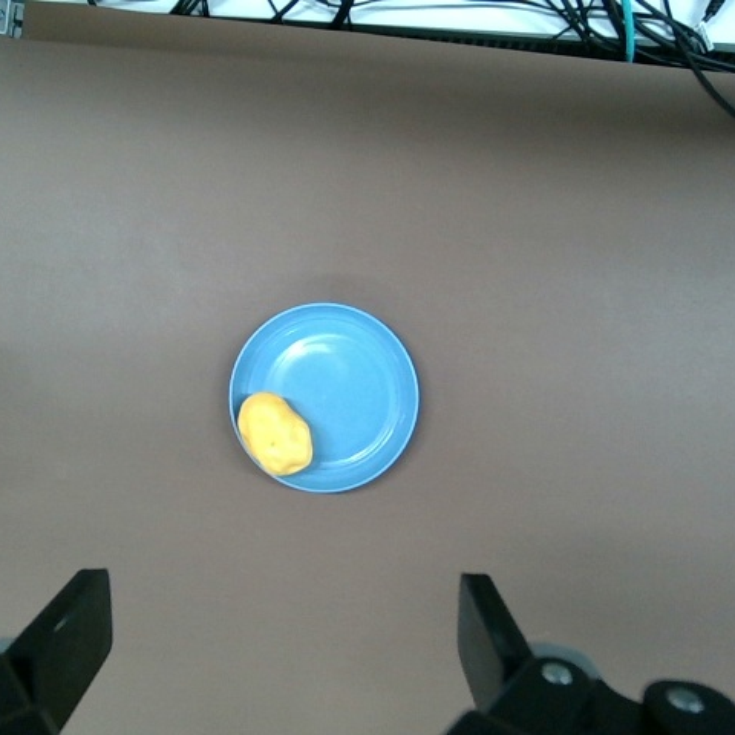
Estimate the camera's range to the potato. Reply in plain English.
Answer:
Close to 59.3cm.
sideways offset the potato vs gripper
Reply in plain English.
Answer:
3.9cm to the left, more or less.
